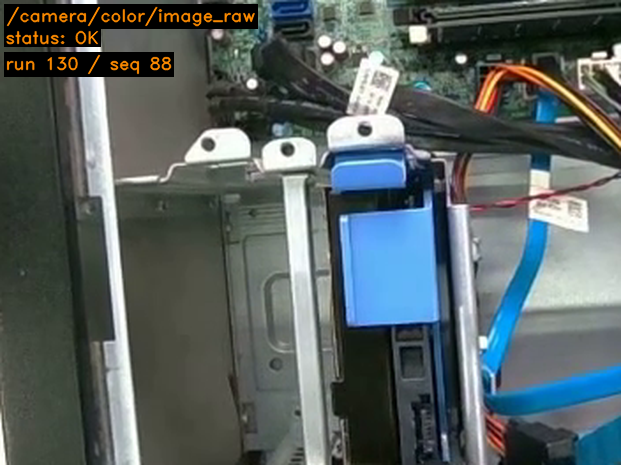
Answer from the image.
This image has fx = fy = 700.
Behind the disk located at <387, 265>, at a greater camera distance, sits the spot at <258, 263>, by 16 centimeters.
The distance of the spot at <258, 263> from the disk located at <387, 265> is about 17 centimeters.
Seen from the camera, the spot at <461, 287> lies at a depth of 17 centimeters.
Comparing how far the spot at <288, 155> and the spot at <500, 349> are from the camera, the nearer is the spot at <288, 155>.
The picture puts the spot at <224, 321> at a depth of 32 centimeters.
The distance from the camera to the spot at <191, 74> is 28 centimeters.
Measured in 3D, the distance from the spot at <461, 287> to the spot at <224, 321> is 17 centimeters.
